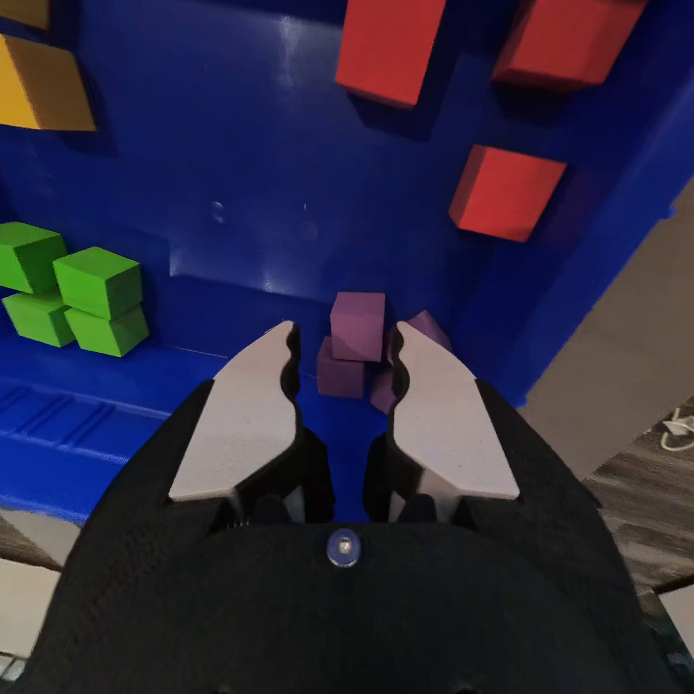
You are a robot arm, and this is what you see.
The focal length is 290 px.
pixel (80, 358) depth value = 175 mm.
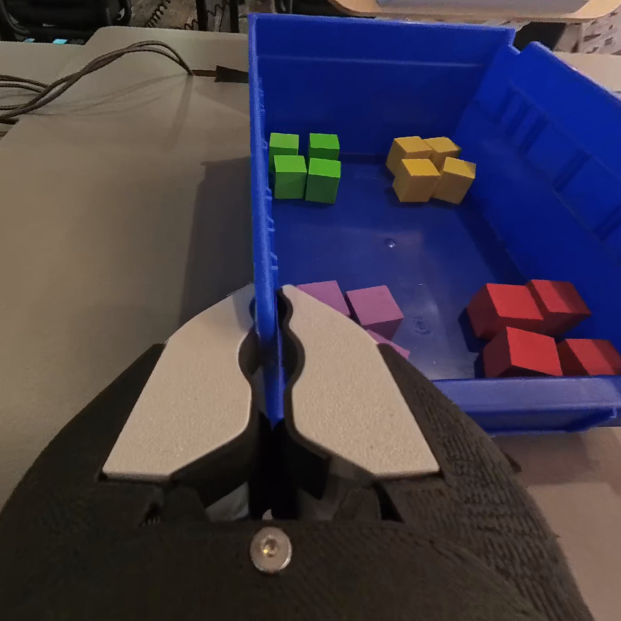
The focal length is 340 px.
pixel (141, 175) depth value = 286 mm.
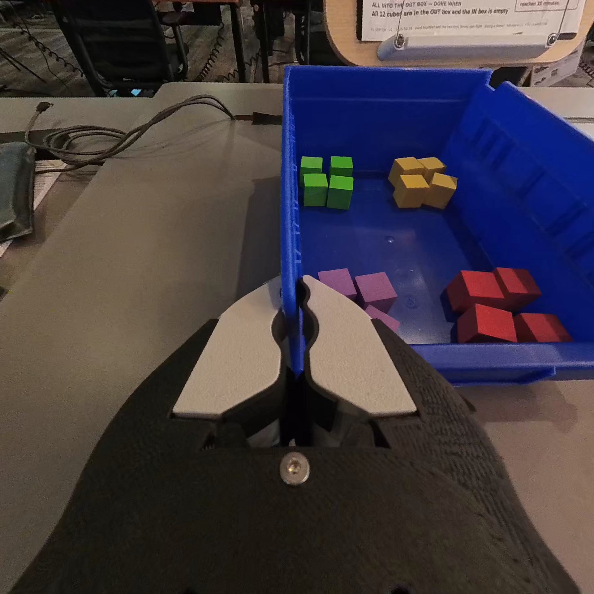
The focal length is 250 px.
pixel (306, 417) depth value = 154 mm.
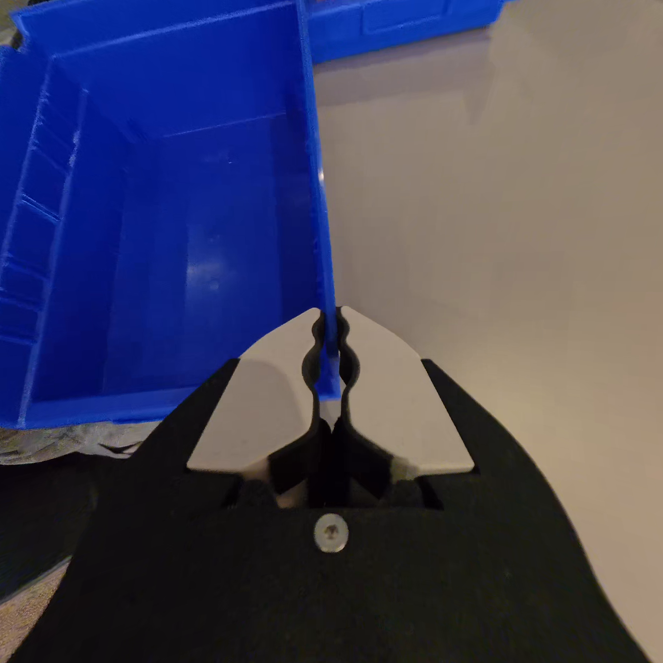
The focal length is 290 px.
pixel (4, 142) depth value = 192 mm.
